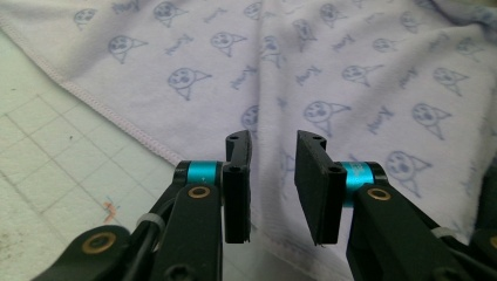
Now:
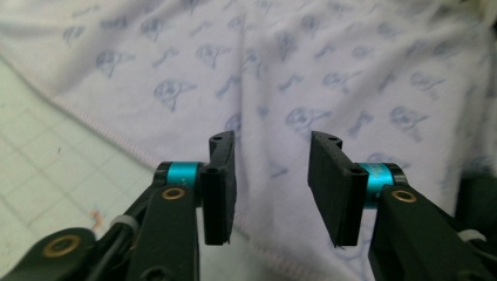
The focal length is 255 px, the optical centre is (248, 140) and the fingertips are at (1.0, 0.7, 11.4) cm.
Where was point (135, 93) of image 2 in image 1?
[148, 80]
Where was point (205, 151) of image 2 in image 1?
[221, 146]
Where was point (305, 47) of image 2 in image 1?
[324, 37]
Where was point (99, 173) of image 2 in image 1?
[111, 163]
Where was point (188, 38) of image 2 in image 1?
[202, 24]
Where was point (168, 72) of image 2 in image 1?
[182, 59]
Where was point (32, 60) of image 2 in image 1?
[42, 44]
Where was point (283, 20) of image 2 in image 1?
[301, 8]
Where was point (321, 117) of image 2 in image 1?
[341, 111]
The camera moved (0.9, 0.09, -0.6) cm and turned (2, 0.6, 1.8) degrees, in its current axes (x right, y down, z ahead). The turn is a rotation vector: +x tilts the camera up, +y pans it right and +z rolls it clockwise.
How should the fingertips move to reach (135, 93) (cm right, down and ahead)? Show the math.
Same point in image 1: (148, 80)
Lens distortion: small
Corrected for the turn = (148, 80) rotated by (-2, -0.6, -1.8) degrees = (144, 92)
Parallax in x = 144 - 135 = 9 px, too small to triangulate
Estimated depth ~ 18.0 cm
Right of the camera = (x - centre x) * depth / focal length = (135 - 248) * 18.0 / 255 = -8.0 cm
Down from the camera = (y - centre y) * depth / focal length = (93 - 140) * 18.0 / 255 = -3.3 cm
Offset = (right, down, depth) - fingertips = (-8.0, -3.3, 18.0) - (1.0, 0.7, 11.4) = (-9.0, -4.0, 6.6) cm
Would the fingertips close on that exact spot? no
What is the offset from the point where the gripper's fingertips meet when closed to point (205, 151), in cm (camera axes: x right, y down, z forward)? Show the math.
Same point in image 1: (221, 146)
Lens distortion: small
Corrected for the turn = (221, 146) rotated by (-2, -0.6, -1.8) degrees = (219, 156)
Parallax in x = 219 - 205 = 14 px
Pixels from centre = 219 - 248 = -29 px
Depth = (focal length * move right - pixels from centre * move ahead) / parallax = (255 * 0.9 - (-29) * (-0.6)) / 14 = (229.5 - 17.4) / 14 = 212.1 / 14 = 15.2 cm
Right of the camera = (x - centre x) * depth / focal length = (205 - 248) * 15.2 / 255 = -2.6 cm
Down from the camera = (y - centre y) * depth / focal length = (151 - 140) * 15.2 / 255 = 0.7 cm
Offset = (right, down, depth) - fingertips = (-2.6, 0.7, 15.2) - (1.0, 0.7, 11.4) = (-3.6, 0.0, 3.8) cm
Would the fingertips close on that exact spot? no
